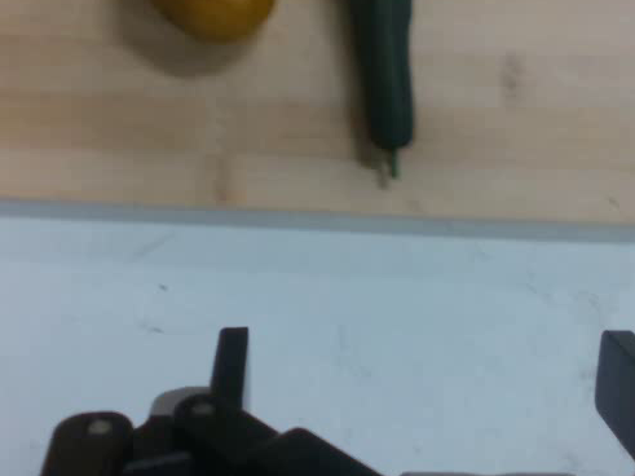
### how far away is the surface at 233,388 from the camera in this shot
14.1 cm

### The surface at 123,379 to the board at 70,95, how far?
12.2 cm

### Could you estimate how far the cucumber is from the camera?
30.4 cm

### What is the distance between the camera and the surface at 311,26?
32.9 cm

